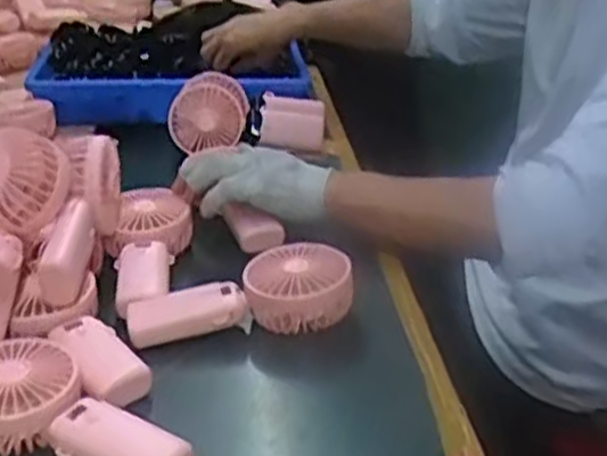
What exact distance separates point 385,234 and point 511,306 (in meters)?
0.243

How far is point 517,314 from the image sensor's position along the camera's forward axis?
0.970 m

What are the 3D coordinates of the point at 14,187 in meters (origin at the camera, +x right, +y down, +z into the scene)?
(-0.220, -0.031, 0.658)

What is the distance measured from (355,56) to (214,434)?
2.568ft

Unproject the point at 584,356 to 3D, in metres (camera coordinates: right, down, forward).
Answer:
(0.309, 0.141, 0.954)

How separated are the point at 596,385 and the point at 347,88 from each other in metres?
0.604

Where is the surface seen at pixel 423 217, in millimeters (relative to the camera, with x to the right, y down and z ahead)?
(110, -10, 796)

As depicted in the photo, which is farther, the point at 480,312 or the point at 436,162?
the point at 436,162

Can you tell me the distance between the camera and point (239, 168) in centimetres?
80.4

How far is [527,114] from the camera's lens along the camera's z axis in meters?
1.120

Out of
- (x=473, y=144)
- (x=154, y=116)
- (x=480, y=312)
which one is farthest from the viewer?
(x=473, y=144)

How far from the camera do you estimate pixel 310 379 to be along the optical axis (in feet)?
2.140

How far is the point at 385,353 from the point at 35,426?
0.261 metres

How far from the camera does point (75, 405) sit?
56.9 cm

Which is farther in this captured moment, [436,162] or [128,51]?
[436,162]

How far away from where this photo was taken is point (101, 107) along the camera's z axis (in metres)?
1.087

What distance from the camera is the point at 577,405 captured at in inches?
38.79

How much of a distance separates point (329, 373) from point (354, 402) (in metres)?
0.040

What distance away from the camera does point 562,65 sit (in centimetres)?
100.7

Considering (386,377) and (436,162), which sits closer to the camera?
(386,377)

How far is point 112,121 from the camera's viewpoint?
109.9cm

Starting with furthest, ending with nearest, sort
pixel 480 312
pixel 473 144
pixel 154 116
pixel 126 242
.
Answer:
1. pixel 473 144
2. pixel 154 116
3. pixel 480 312
4. pixel 126 242

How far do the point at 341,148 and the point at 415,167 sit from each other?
40.9 centimetres
